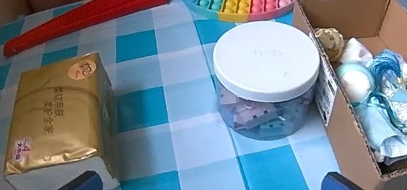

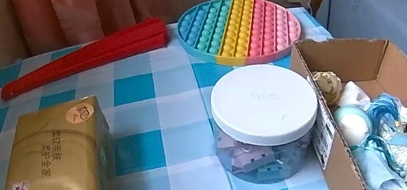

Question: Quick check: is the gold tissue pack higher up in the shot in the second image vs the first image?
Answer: no

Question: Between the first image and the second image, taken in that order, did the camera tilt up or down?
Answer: up

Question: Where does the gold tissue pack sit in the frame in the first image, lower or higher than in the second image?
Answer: higher

